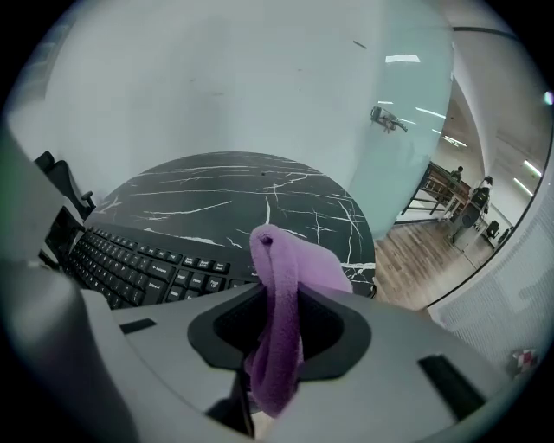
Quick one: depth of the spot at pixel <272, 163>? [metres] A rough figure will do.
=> The camera is 0.48 metres from the spot at pixel <272, 163>.
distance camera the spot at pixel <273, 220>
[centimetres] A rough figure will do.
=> Maybe 23 centimetres.
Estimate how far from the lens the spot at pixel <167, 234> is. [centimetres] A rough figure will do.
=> I'd say 18 centimetres.
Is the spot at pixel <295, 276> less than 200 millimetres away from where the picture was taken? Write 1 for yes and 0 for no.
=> 1
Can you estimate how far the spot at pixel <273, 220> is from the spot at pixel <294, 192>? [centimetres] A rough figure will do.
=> Approximately 12 centimetres.
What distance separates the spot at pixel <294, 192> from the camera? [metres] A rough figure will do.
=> 0.32 metres or so.
